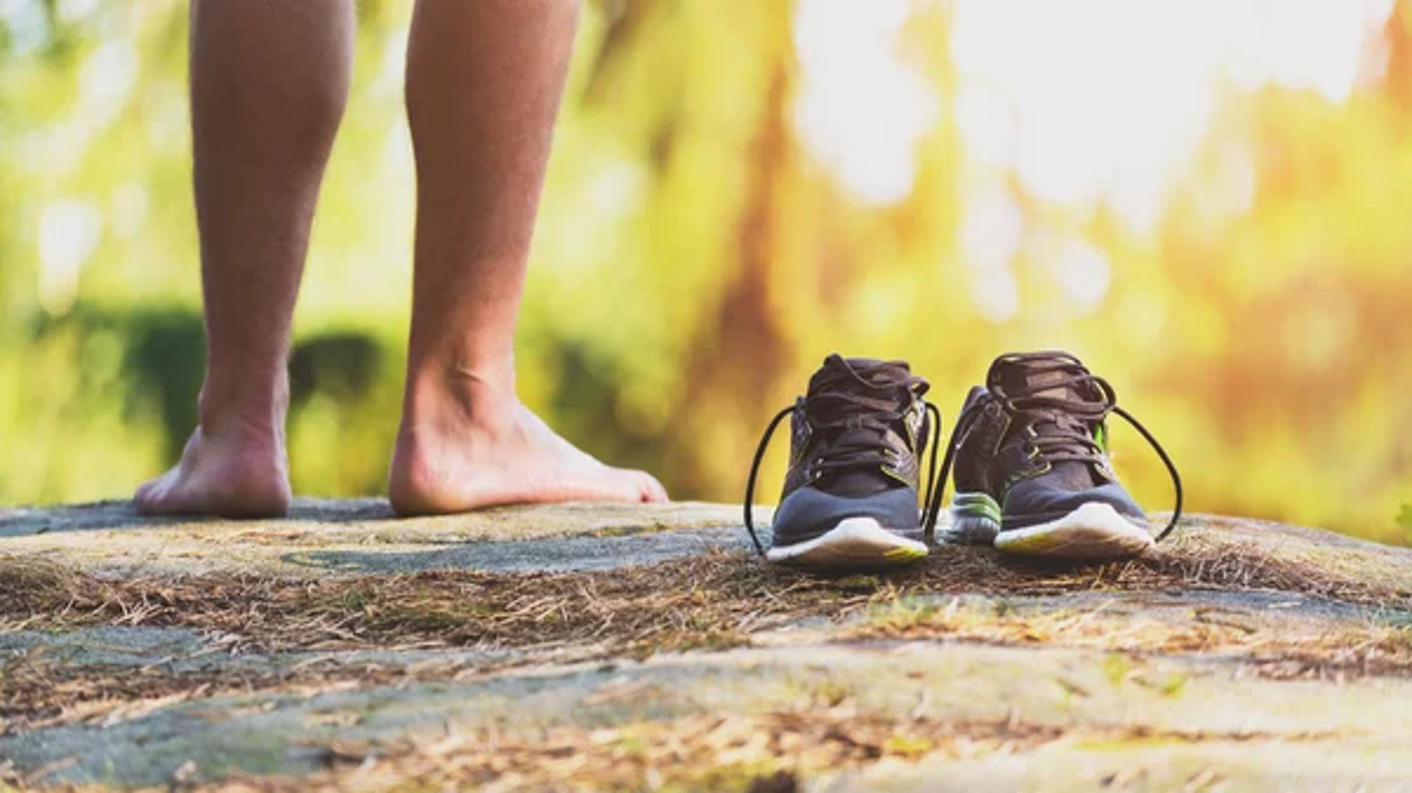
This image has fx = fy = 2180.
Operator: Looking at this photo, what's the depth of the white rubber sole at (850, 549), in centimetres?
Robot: About 135.8 centimetres from the camera.
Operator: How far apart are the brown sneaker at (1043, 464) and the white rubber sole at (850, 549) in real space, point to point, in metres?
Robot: I'd say 0.165 metres.
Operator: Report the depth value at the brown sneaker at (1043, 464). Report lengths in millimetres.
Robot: About 1442 millimetres.
